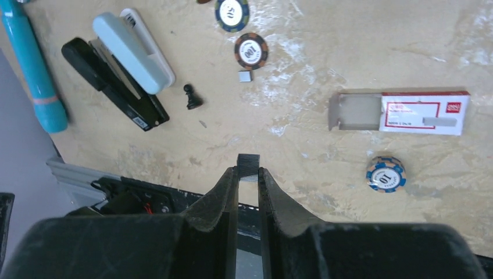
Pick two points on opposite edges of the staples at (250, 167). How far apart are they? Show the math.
True span ≈ 1.2 cm
Edges: (237, 167), (258, 168)
Span in pixels = √((258 - 237)² + (168 - 167)²) = 21 px
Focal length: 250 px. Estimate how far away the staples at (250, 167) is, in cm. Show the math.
Depth = focal length × true span / span in pixels = 250 × 1.2 / 21 = 14.3 cm
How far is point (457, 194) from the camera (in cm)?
27.0
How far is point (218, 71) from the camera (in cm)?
31.3
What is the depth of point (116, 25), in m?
0.29
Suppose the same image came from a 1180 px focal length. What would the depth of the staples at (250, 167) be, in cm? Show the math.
Depth = focal length × true span / span in pixels = 1180 × 1.2 / 21 = 67.4 cm
